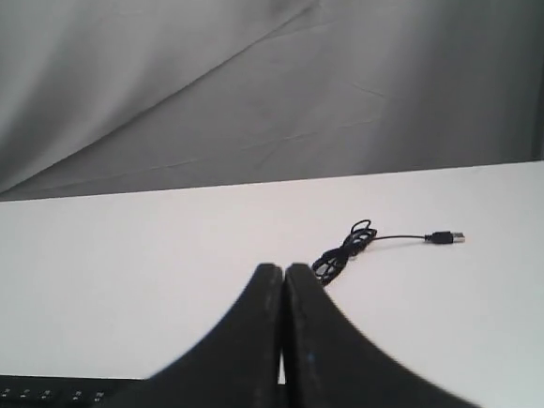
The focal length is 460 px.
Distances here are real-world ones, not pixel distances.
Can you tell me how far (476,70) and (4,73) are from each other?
1085 mm

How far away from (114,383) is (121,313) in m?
0.121

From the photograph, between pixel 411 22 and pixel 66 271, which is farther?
pixel 411 22

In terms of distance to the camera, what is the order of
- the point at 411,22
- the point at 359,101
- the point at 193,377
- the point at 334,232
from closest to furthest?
the point at 193,377
the point at 334,232
the point at 411,22
the point at 359,101

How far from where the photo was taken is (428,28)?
0.999 m

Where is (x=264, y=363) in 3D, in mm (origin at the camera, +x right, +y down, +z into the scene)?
(-1, 24, 70)

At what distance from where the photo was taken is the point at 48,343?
470 mm

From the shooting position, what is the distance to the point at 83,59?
1.096 metres

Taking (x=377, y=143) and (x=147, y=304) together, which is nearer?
(x=147, y=304)

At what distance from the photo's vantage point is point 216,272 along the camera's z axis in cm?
52.6

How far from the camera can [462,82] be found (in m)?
1.038

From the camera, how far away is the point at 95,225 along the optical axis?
0.673 metres

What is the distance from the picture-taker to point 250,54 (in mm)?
1080

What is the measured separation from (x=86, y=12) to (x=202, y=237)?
2.390 feet

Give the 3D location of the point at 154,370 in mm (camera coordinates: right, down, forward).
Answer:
(-104, 147, 419)

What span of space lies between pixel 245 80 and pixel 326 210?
608 millimetres

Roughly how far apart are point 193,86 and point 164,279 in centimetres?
70.6

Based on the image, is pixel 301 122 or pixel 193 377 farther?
pixel 301 122

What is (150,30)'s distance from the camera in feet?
3.469

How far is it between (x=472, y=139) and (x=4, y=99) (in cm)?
112.5

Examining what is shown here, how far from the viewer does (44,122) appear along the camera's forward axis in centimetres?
117.4

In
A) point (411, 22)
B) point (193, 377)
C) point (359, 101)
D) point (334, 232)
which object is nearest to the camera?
point (193, 377)

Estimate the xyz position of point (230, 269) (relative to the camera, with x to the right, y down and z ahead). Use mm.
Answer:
(-47, 74, 527)
